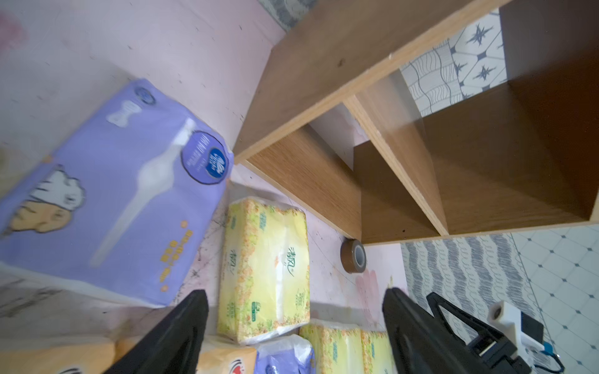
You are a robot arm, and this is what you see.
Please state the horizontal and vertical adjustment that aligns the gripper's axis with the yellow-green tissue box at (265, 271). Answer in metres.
Go 0.032 m to the left and 0.087 m down.
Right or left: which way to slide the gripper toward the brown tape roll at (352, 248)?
Going by the photo, right.
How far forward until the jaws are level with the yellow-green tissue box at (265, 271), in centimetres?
It's 9.2 cm.
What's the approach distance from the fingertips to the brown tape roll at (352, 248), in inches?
9.4 in.
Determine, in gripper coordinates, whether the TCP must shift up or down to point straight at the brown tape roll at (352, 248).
For pointing at the brown tape roll at (352, 248), the required vertical shift in the end effector's frame is down.
